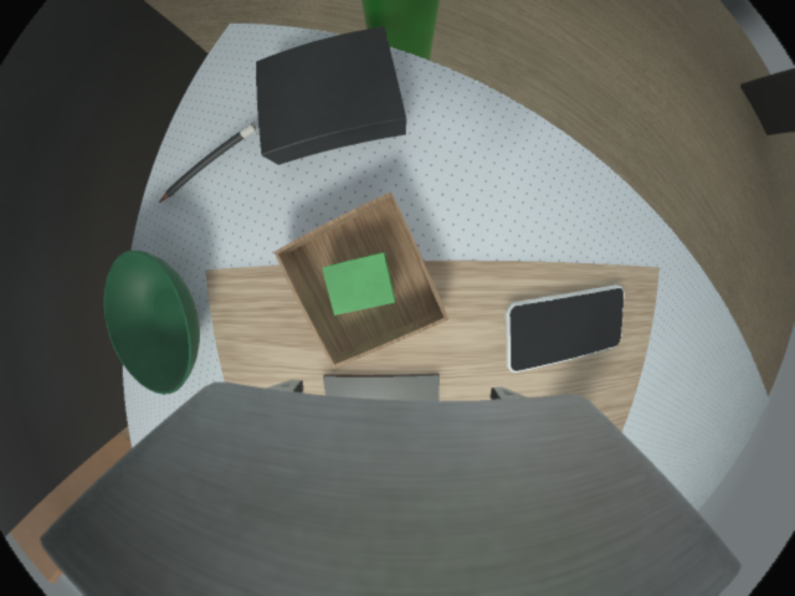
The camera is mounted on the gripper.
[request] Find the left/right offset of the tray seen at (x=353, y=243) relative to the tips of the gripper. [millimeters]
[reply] left: 39 mm
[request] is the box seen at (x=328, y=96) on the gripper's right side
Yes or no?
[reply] no
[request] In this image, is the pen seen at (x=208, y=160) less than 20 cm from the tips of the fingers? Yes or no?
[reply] no
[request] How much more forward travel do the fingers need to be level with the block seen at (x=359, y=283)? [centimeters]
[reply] ~10.3 cm
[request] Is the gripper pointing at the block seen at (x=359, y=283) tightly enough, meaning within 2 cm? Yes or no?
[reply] no
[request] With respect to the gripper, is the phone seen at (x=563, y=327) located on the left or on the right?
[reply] right
